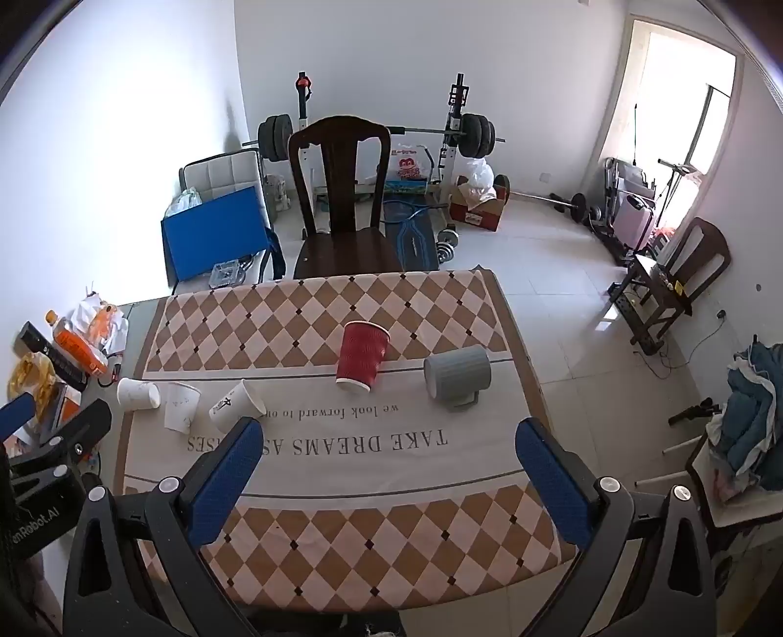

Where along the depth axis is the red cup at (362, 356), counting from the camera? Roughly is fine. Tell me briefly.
0.53 m or so.
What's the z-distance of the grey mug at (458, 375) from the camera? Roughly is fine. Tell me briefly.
I'd say 0.50 m.
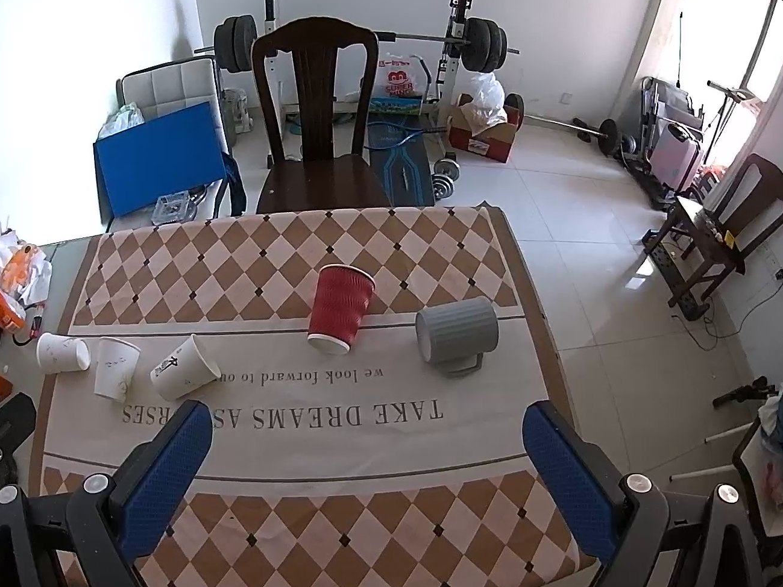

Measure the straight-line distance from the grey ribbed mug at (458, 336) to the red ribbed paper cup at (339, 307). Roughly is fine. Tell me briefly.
It's about 0.17 m.
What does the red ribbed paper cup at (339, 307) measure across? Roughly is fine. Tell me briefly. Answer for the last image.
0.08 m
